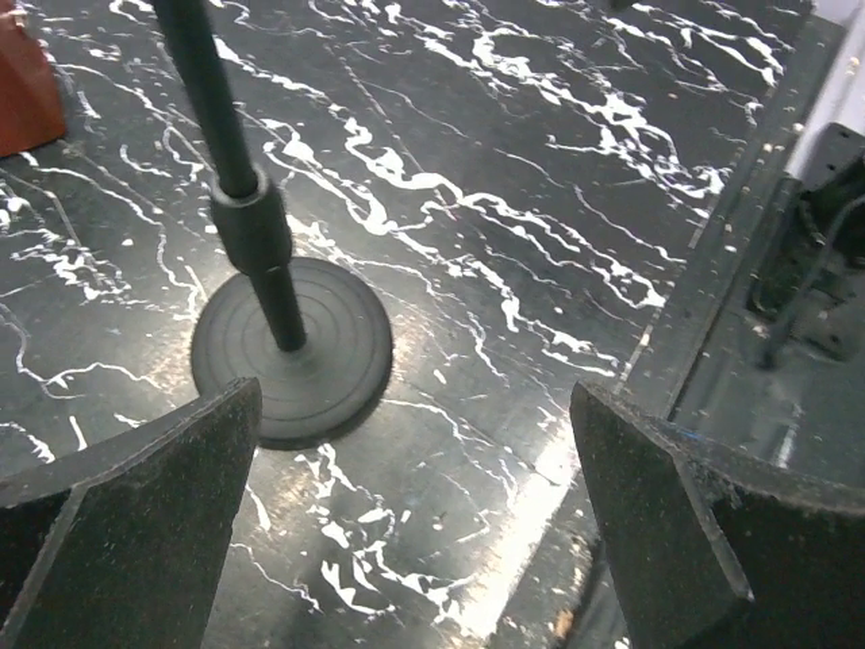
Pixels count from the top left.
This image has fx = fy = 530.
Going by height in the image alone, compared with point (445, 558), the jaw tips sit higher.
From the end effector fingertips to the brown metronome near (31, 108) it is 33 cm.
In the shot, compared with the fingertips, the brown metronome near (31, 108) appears higher.
